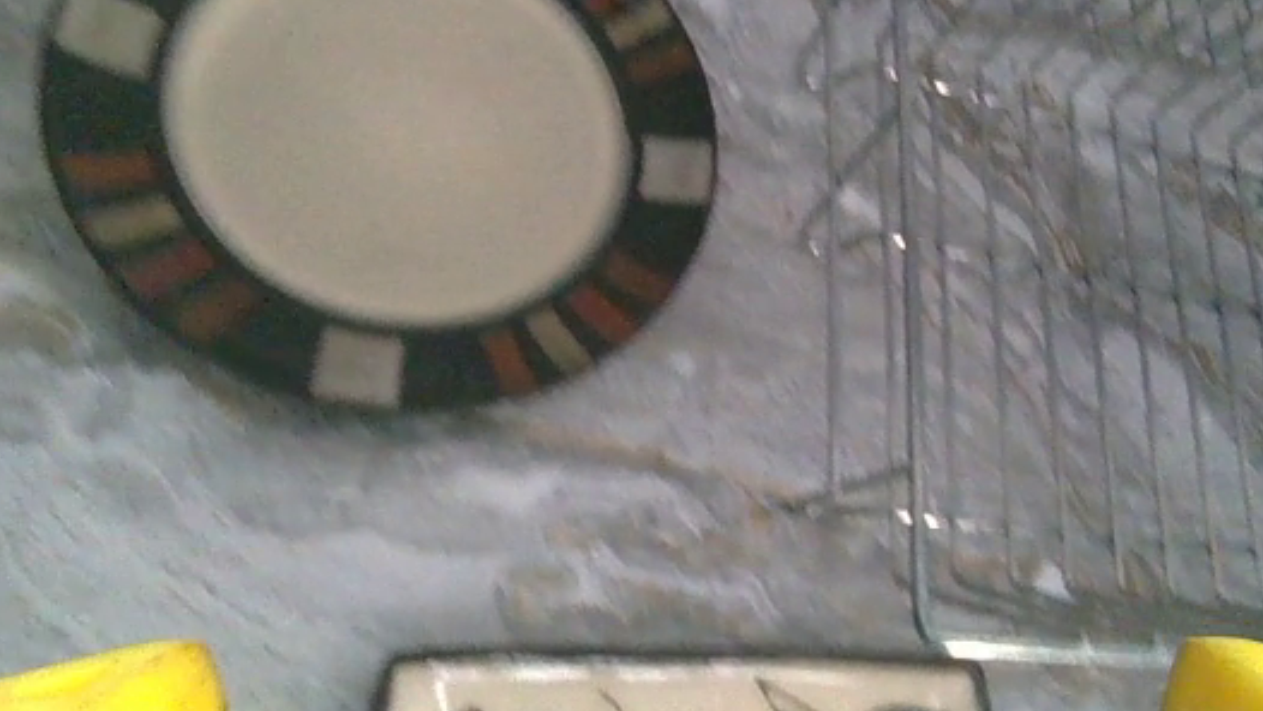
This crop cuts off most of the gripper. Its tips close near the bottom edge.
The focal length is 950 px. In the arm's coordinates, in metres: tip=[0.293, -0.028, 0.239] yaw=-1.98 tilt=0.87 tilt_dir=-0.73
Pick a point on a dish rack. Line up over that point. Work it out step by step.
Dish rack: at (1117, 226)
Going straight down, the gripper lands at: (448, 697)
Gap right in the image ~ 0.307 m
Gap up in the image ~ 0.217 m
Image right, in the arm's axes = (cos(yaw), sin(yaw)) = (cos(-1.98), sin(-1.98)) = (-0.398, -0.917)
Image up, in the arm's axes = (-sin(yaw), cos(yaw)) = (0.917, -0.398)
Move = gap right * image right + gap up * image up = 0.307 * (-0.398, -0.917) + 0.217 * (0.917, -0.398) = (0.077, -0.368) m
Goal = tip + move = (0.293, -0.028) + (0.077, -0.368) = (0.370, -0.396) m
Distance to move = sqrt(0.077**2 + (-0.368)**2) = 0.376 m
Lined up already (within 0.02 m)? 0.376 >= 0.02, so no
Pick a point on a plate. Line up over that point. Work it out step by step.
Plate: at (375, 118)
Going straight down, the gripper lands at: (448, 697)
Gap right in the image ~ -0.042 m
Gap up in the image ~ 0.194 m
Image right, in the arm's axes = (cos(yaw), sin(yaw)) = (cos(-1.98), sin(-1.98)) = (-0.398, -0.917)
Image up, in the arm's axes = (-sin(yaw), cos(yaw)) = (0.917, -0.398)
Move = gap right * image right + gap up * image up = -0.042 * (-0.398, -0.917) + 0.194 * (0.917, -0.398) = (0.195, -0.039) m
Goal = tip + move = (0.293, -0.028) + (0.195, -0.039) = (0.488, -0.067) m
Distance to move = sqrt(0.195**2 + (-0.039)**2) = 0.199 m
Lined up already (within 0.02 m)? 0.199 >= 0.02, so no
